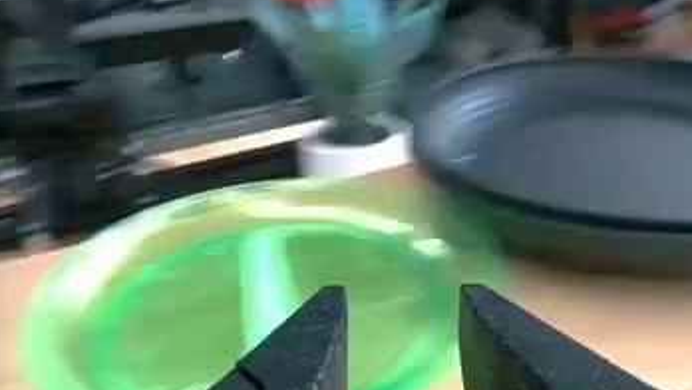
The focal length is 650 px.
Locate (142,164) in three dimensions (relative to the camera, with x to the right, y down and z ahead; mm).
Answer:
(-233, -35, 741)

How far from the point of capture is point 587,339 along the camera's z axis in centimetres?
20.7

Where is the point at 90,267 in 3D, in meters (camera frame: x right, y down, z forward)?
(-0.102, 0.029, 0.257)

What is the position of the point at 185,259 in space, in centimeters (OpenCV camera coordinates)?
(-6.7, 2.7, 27.3)

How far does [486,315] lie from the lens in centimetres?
9.1

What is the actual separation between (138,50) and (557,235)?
33.23 inches

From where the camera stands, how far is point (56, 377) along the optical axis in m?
0.201

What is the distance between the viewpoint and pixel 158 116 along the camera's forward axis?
3557mm

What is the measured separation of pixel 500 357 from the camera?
84 millimetres

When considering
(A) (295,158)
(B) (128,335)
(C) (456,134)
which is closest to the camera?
(B) (128,335)

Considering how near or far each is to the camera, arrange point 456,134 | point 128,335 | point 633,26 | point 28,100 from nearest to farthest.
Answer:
point 128,335
point 456,134
point 28,100
point 633,26

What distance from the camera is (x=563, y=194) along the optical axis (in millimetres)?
264

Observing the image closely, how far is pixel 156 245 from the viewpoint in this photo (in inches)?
10.82

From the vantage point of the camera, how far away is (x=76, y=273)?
0.827 ft

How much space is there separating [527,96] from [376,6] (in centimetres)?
34.3

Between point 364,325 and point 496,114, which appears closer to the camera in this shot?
point 364,325

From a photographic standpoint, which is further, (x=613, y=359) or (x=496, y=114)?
(x=496, y=114)

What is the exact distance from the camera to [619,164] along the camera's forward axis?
28.7 cm

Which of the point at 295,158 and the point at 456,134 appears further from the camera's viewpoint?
the point at 295,158

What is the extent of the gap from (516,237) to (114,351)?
15.0cm

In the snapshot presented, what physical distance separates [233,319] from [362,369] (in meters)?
0.056

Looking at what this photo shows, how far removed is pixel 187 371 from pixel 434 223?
12.1 cm

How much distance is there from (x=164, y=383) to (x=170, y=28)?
0.835m
